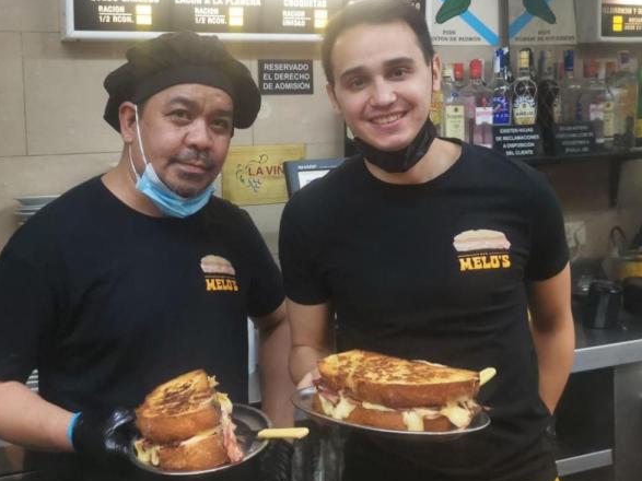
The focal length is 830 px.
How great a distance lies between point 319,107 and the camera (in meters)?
2.57

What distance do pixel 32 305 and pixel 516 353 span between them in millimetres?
829

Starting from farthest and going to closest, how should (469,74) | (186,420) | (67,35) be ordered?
(469,74) → (67,35) → (186,420)

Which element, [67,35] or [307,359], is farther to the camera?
[67,35]

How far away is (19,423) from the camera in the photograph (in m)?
1.29

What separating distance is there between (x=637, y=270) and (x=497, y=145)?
22.2 inches

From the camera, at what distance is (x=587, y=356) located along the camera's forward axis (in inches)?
88.9

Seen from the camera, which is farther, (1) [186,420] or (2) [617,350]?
(2) [617,350]

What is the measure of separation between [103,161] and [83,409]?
1.08m

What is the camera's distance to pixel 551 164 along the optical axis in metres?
2.86

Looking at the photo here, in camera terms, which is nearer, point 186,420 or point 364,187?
point 186,420

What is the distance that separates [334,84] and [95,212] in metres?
0.47

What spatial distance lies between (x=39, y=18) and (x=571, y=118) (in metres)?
1.64

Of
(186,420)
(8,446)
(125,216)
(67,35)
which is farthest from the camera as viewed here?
(67,35)

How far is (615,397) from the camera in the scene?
7.73ft

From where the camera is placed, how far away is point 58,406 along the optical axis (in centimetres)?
136

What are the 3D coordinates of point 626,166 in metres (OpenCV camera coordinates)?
(0.97, -0.24, 2.76)

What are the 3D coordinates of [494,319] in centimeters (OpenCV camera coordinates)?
(29, 13, 145)

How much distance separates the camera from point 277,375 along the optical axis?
1701 millimetres

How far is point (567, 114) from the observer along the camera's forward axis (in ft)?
8.80

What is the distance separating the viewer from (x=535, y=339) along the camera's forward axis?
1688 millimetres

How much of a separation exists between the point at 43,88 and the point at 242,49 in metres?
0.60

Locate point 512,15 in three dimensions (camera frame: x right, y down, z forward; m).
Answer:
(0.63, -0.75, 2.82)
